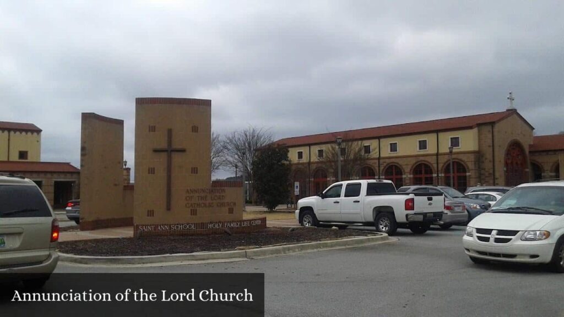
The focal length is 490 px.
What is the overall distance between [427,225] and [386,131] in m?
44.0

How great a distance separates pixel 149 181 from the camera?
14.8m

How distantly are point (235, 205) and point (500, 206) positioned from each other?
27.4ft

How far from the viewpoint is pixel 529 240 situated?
343 inches

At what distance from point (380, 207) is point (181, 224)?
6.51 metres

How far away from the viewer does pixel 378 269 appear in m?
9.71

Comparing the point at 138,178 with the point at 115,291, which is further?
the point at 138,178

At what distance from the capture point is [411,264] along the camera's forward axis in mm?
10250

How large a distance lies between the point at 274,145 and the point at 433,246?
83.0 ft

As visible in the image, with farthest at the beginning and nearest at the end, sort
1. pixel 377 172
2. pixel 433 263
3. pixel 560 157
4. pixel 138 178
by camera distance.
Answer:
1. pixel 377 172
2. pixel 560 157
3. pixel 138 178
4. pixel 433 263

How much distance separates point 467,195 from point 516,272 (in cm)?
1459

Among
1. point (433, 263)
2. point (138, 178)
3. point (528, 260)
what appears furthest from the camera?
point (138, 178)

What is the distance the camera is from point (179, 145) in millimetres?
15117

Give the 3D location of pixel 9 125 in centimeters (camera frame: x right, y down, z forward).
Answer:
(-2851, -348, 5100)

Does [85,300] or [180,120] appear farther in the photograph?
[180,120]

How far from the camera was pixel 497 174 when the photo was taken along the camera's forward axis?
49812 millimetres

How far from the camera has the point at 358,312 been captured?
6473 millimetres

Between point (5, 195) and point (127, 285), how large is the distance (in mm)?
2410

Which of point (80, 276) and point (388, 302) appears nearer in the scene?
point (388, 302)

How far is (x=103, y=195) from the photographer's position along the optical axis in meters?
18.2

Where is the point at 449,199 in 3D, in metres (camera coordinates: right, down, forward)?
(6.46, 1.58, 18.80)

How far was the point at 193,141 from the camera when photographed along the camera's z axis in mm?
15281

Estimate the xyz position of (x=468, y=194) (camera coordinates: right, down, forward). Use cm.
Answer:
(898, 173, 2344)
